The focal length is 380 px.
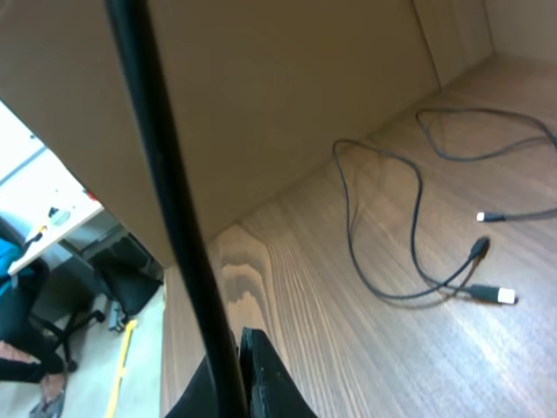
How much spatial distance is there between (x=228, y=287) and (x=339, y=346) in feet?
0.838

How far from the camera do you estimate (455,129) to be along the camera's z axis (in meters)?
0.645

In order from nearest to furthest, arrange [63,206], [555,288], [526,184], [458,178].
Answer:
[555,288] → [526,184] → [458,178] → [63,206]

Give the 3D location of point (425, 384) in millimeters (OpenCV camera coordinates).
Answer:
(148, 178, 394)

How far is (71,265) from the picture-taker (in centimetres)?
240.5

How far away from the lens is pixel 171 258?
814 mm

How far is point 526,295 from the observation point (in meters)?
0.408

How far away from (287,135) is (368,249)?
285 mm

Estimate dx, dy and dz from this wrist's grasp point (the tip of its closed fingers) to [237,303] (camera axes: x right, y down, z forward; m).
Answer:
(-0.060, 0.123, 0.530)

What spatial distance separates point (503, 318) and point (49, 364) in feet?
8.104

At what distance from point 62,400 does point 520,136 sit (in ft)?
7.955

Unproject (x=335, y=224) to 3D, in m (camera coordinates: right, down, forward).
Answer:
(0.093, 0.026, 0.633)

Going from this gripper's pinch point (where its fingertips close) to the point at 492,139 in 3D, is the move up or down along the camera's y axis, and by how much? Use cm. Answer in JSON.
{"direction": "up", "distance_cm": 13.8}

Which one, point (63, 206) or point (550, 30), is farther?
point (63, 206)

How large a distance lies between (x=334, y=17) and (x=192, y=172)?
372mm

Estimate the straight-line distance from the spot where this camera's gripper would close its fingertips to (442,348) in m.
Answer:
0.381

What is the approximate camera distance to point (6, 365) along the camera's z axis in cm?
200.2

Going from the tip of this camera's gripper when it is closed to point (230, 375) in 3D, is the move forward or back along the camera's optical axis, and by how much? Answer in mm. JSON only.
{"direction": "back", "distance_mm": 26}

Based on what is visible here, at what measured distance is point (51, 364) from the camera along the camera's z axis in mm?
2117

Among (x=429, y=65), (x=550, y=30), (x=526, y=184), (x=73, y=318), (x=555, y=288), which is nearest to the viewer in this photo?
(x=555, y=288)

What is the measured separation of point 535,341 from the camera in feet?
1.229

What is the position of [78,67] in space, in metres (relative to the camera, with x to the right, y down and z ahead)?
(-0.327, -0.231, 0.584)

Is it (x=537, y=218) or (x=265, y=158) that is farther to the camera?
(x=265, y=158)

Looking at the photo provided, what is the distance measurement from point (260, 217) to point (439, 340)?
42.6cm

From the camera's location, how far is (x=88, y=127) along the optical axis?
63.3 cm

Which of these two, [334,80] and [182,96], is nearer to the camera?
[182,96]

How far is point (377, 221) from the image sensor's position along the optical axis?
591mm
